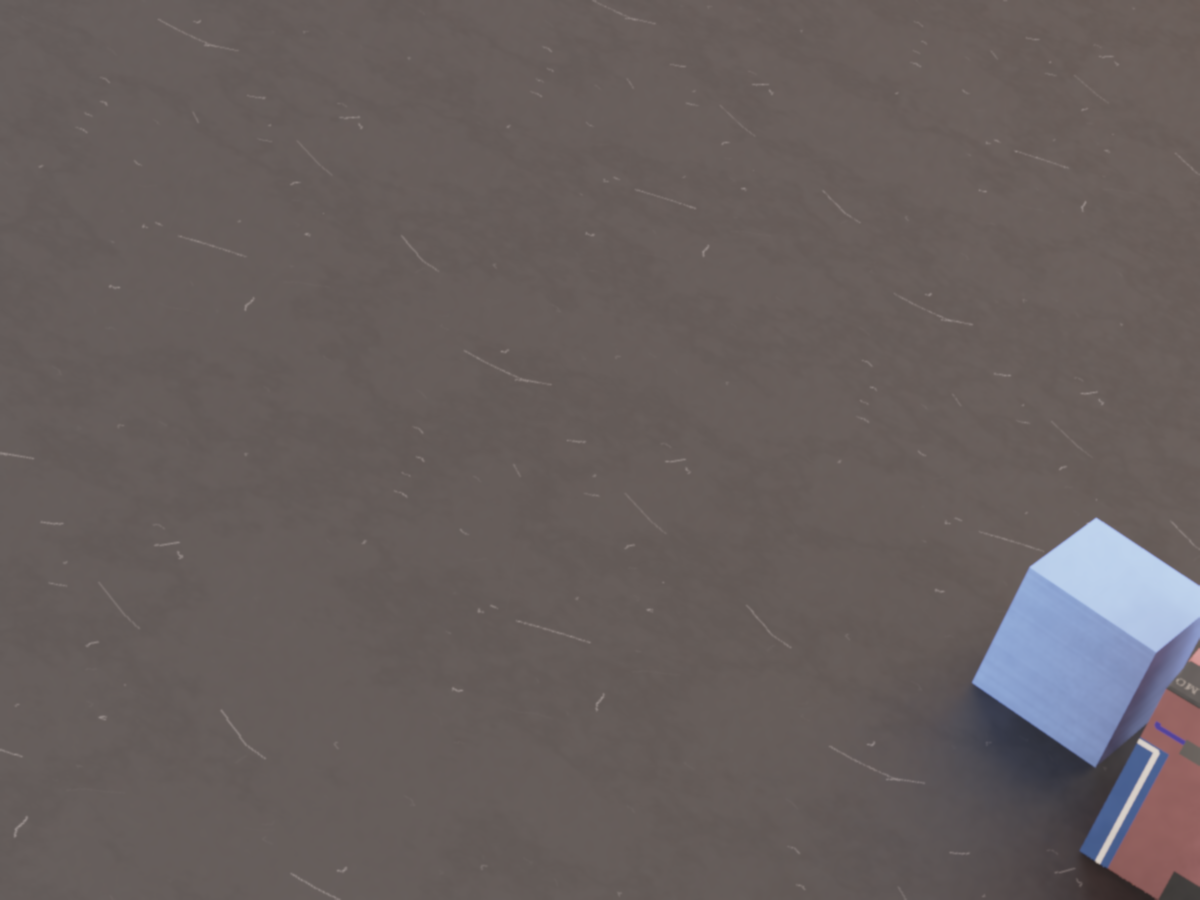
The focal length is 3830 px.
**What depth does the camera see the cube near 1092,641 at?**
128 cm.

**Measure the straight-line distance from the surface at 1182,883 to the cube near 1092,641.**
9 cm.

**The surface at 263,419 — depth?**
130 cm.

